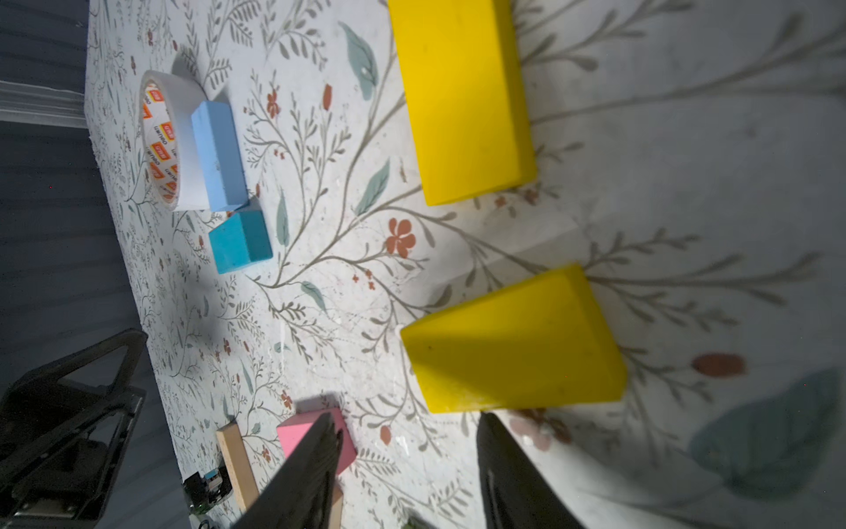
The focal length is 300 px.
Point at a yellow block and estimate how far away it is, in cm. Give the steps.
Position in the image: (456, 42)
Edges: (407, 103), (521, 82)
Size in pixels = √((521 - 407)² + (103 - 82)²) = 116 px
Physical size ≈ 3.2 cm
Distance = focal length × physical size / size in pixels = 300 × 3.2 / 116 = 8.3 cm
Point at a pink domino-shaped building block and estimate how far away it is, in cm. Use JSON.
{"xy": [292, 430], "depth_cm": 18.2}
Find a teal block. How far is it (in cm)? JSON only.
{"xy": [239, 239], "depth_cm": 18.3}
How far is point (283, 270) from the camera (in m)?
0.18
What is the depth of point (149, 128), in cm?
24.3
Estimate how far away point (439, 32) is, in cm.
7.9
